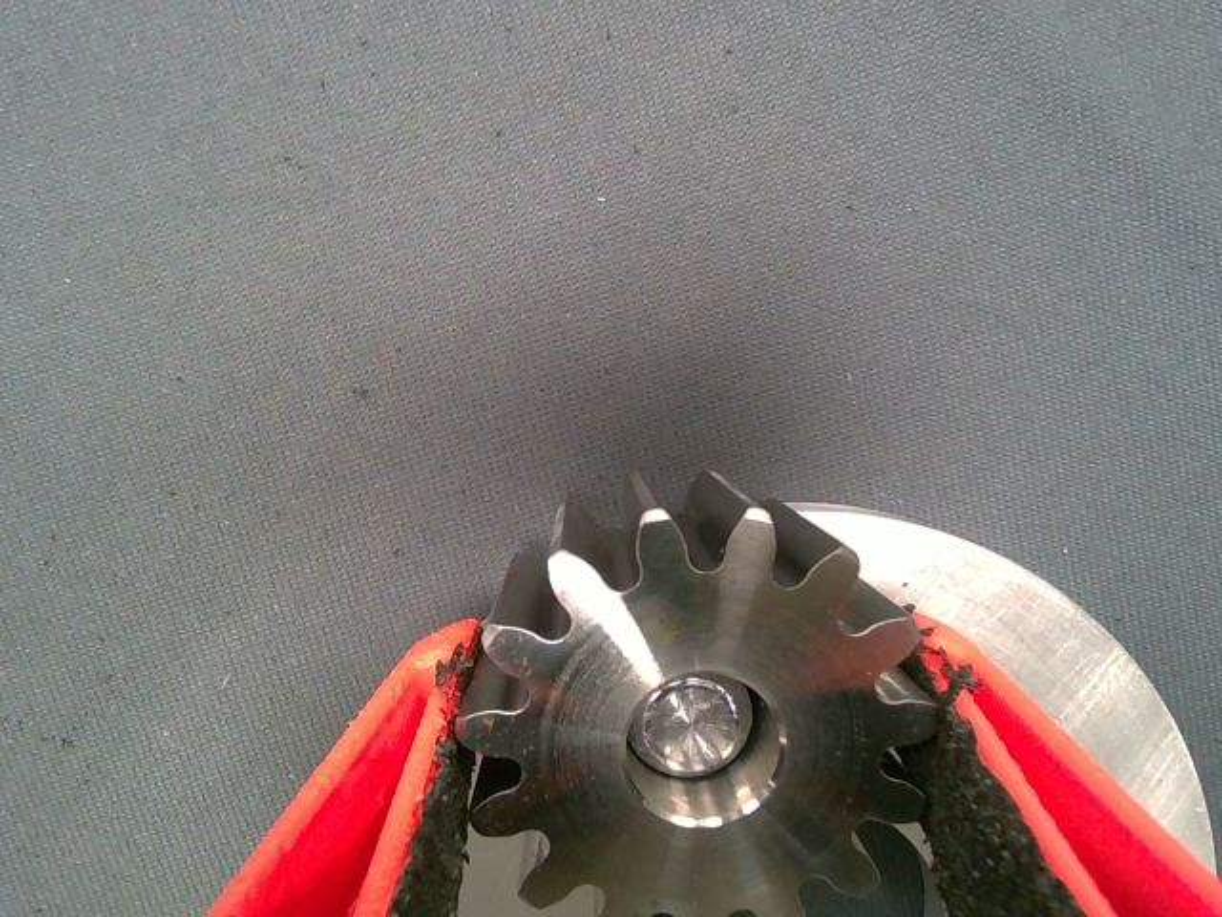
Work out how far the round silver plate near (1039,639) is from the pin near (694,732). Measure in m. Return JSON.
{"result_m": 0.06}
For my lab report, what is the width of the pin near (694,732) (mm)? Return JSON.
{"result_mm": 13}
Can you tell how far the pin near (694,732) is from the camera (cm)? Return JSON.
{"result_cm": 8}
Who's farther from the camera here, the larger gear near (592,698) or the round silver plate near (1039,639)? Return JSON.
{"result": "round silver plate"}
